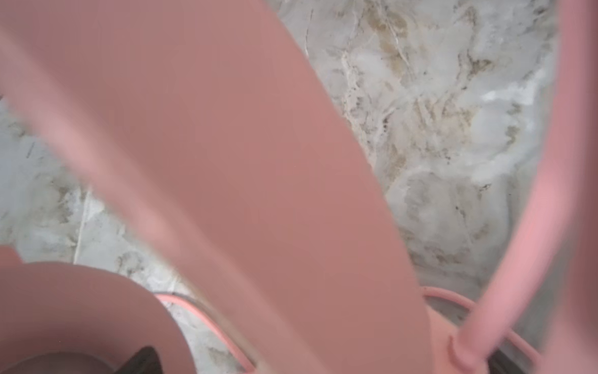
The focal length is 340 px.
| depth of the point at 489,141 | 175 mm |
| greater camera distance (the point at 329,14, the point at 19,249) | the point at 19,249 |
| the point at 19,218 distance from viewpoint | 318 mm |
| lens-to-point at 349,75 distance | 226 mm |
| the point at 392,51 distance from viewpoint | 218 mm |
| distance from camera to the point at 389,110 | 204 mm |
